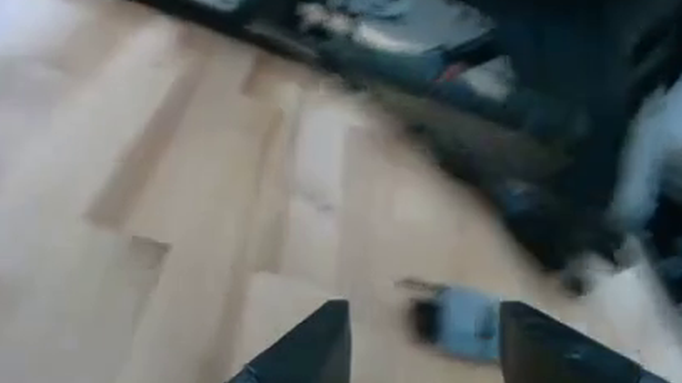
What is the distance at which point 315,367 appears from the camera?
7.3 cm

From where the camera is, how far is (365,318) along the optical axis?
285 millimetres

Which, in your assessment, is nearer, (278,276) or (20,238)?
(20,238)

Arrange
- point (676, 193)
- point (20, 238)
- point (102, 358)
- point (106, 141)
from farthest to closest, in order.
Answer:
point (676, 193), point (106, 141), point (20, 238), point (102, 358)

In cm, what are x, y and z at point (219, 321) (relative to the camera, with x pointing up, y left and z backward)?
(-6.1, 5.6, -25.1)

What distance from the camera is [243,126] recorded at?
395 millimetres

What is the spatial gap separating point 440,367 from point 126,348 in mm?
152

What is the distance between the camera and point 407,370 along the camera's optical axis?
0.266 m

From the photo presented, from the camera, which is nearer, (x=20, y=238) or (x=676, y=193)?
(x=20, y=238)

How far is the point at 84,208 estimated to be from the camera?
0.280 m

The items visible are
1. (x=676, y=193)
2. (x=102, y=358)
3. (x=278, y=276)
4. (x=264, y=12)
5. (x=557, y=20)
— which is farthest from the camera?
(x=676, y=193)

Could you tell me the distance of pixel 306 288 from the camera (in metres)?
0.288

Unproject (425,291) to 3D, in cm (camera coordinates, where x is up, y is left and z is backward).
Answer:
(-6.0, -5.1, -31.9)

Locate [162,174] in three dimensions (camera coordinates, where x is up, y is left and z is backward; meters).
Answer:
(0.009, 0.103, -0.322)

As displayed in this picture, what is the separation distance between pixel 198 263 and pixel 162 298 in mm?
29

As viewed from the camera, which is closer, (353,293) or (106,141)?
(353,293)

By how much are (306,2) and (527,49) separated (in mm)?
372

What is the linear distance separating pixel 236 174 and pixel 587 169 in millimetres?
228

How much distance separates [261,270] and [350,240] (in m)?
0.067

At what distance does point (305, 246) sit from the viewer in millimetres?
315

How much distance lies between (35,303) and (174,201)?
95mm

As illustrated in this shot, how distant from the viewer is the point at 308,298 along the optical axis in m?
0.282

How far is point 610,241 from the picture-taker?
14.85 inches
